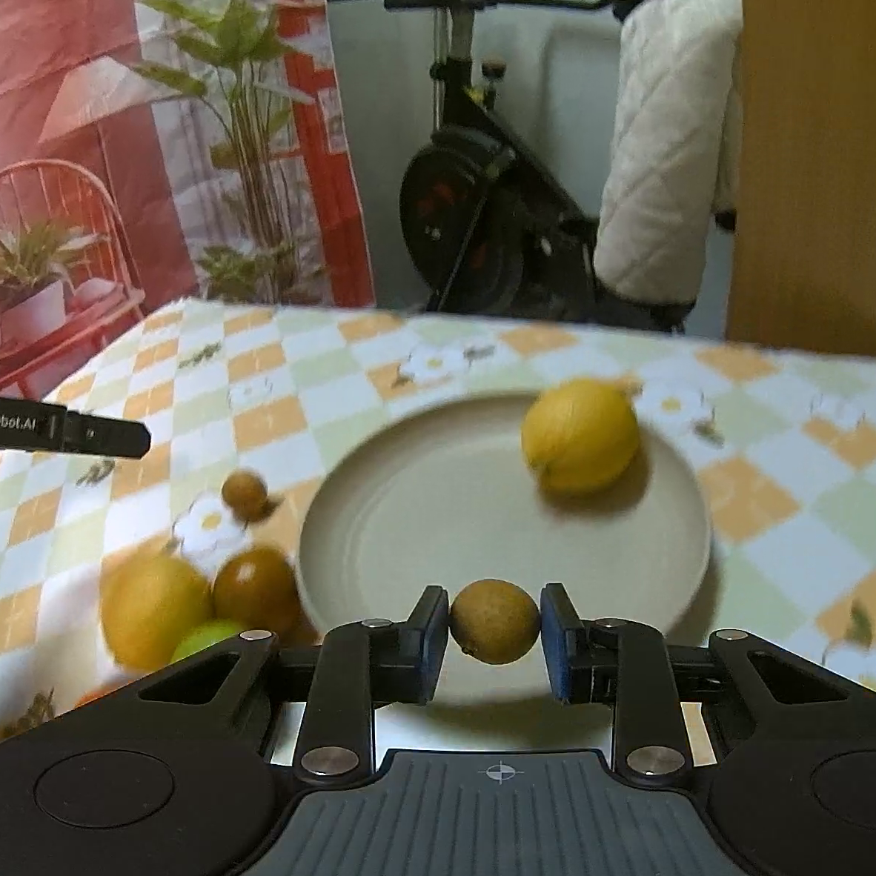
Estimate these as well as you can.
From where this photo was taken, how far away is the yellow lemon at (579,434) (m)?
0.260 m

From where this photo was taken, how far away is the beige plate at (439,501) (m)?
0.297 m

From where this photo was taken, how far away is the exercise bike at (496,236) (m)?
1.185 m

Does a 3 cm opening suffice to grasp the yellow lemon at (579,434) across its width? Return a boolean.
false

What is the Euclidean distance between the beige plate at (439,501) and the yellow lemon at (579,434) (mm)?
86 mm

